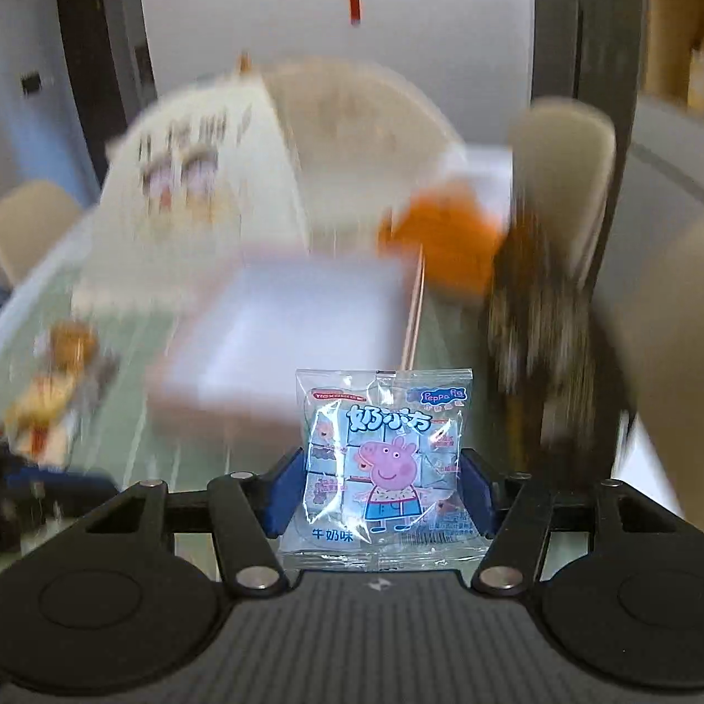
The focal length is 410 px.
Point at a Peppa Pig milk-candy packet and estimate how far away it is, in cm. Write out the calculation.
Location: (382, 435)
Edges: (378, 372), (379, 548)
Apparent size = √((379 − 378)² + (548 − 372)²) = 176 px
True size ≈ 6.0 cm
Distance from the camera = focal length × true size ÷ apparent size = 410 × 6.0 ÷ 176 = 14.0 cm
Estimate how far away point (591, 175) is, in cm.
79.6
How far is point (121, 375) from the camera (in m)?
0.372
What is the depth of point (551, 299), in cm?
22.2
